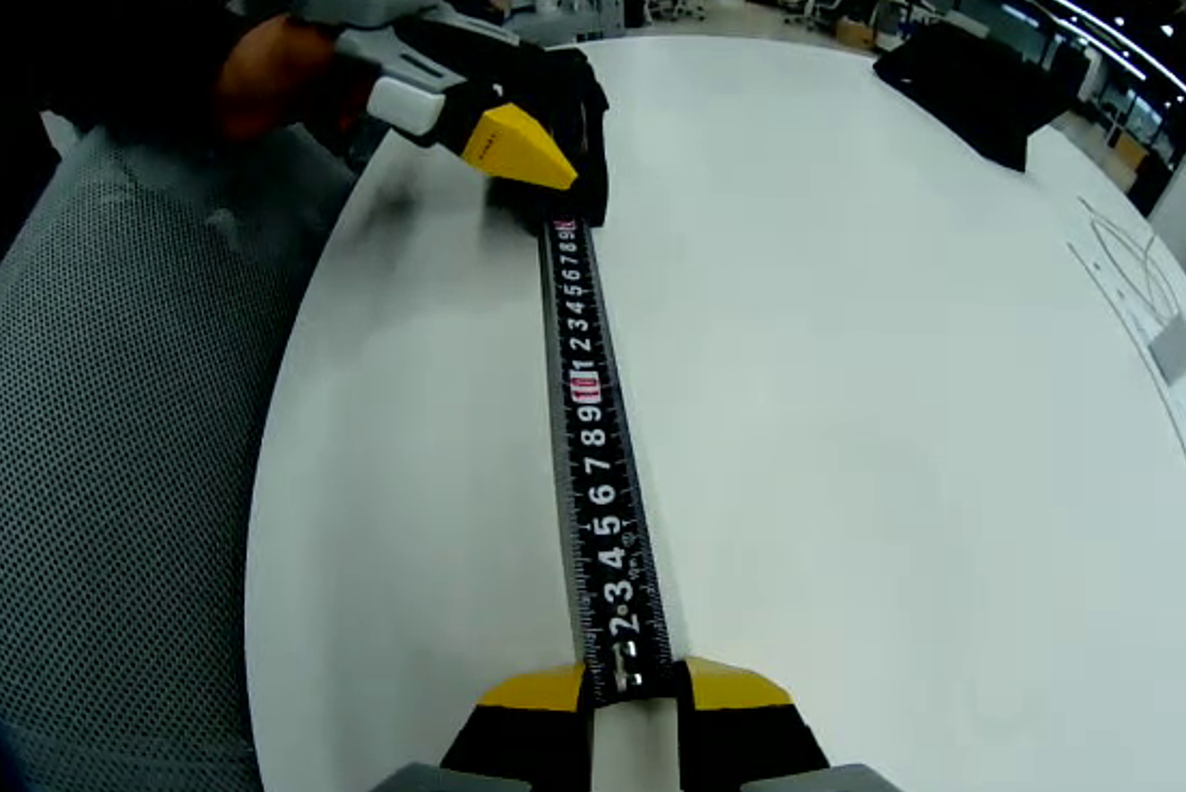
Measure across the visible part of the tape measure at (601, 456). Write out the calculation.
Physical span ~ 2.4 cm
Edges: (557, 464), (631, 451)
Span in the image = sqrt((631 - 557)**2 + (464 - 451)**2) = 75 px
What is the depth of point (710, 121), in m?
0.263
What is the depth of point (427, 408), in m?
0.168
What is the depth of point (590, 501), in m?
0.135
